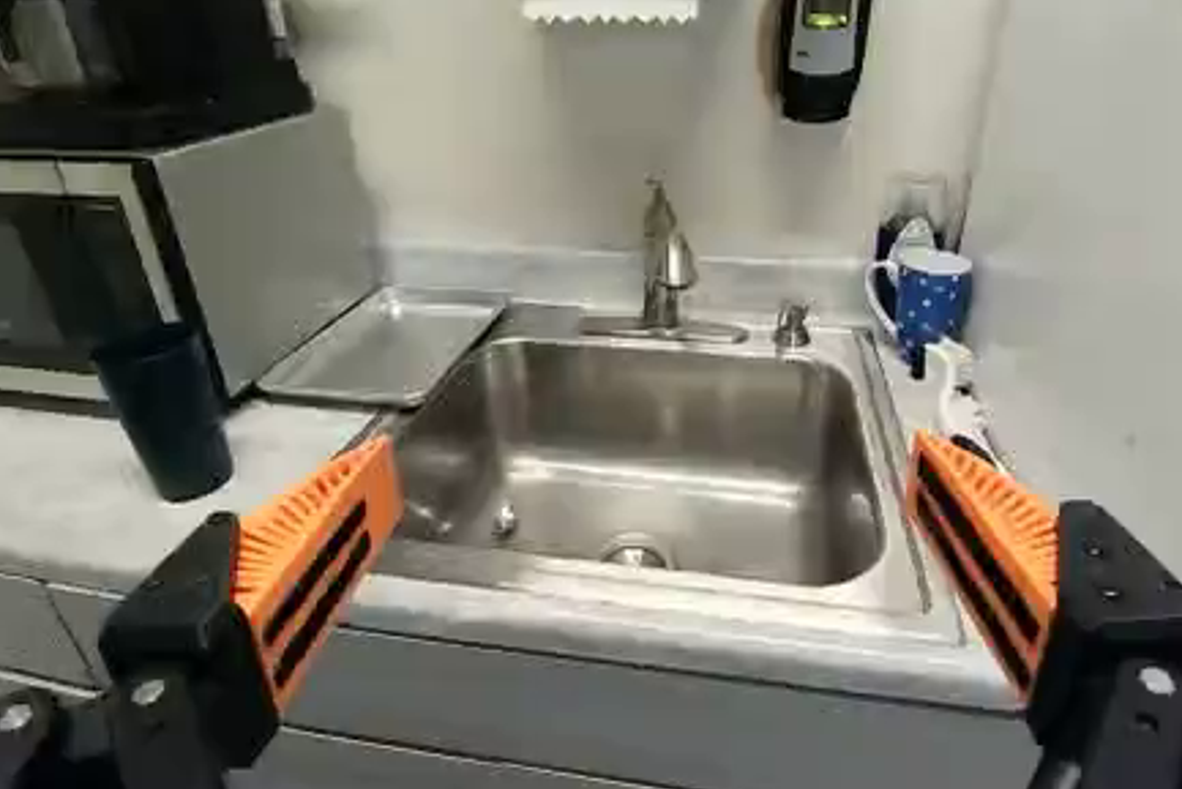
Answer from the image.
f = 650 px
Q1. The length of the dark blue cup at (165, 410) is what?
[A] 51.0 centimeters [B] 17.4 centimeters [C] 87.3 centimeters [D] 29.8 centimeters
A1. [B]

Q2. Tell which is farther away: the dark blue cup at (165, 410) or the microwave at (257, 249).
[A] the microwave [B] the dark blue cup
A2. [A]

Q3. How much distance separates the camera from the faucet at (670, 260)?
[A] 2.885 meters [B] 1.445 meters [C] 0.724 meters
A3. [C]

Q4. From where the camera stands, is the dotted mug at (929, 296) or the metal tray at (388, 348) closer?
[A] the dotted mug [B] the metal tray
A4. [A]

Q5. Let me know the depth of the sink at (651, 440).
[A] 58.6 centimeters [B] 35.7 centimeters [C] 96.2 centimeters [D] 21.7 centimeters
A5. [C]

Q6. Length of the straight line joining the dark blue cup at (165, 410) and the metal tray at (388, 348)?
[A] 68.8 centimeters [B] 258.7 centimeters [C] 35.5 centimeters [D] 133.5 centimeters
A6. [C]

